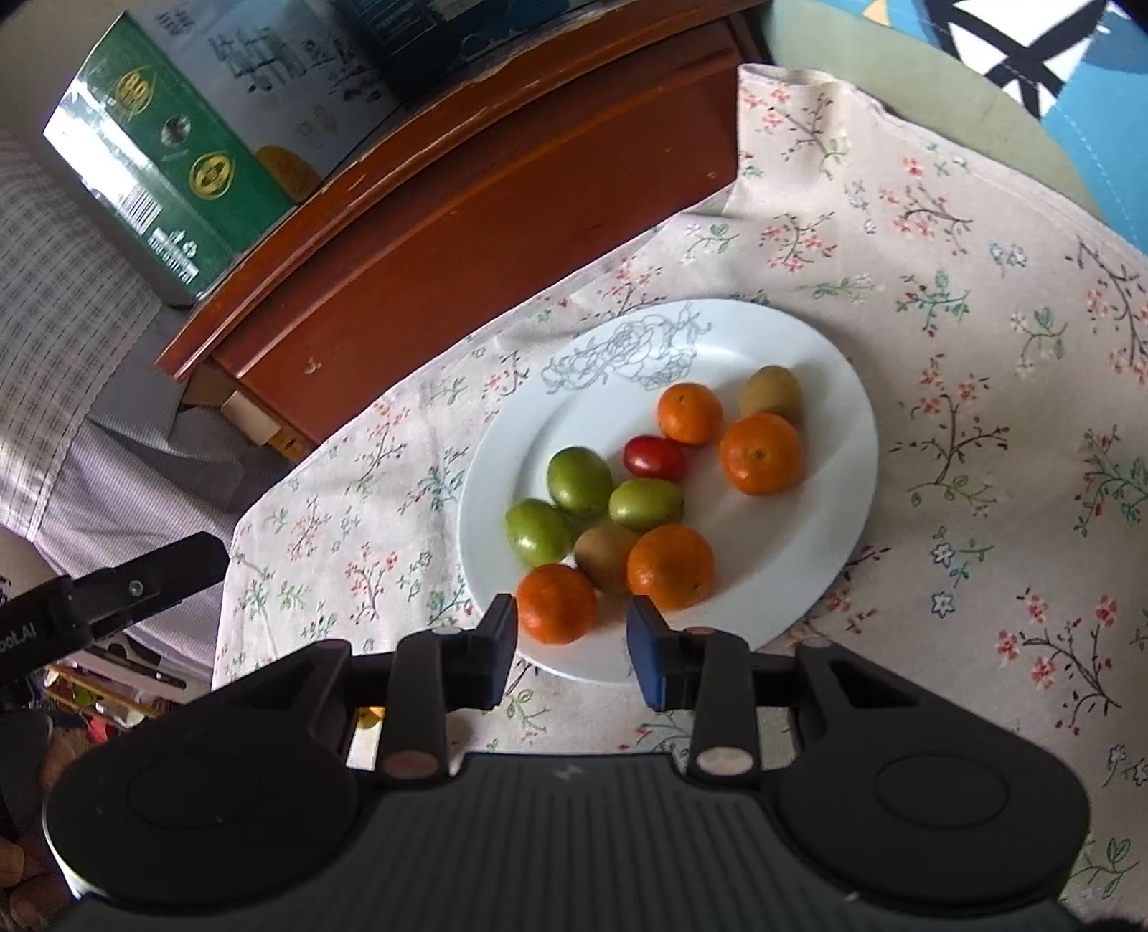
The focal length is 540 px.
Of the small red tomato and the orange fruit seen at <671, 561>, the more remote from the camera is the small red tomato.
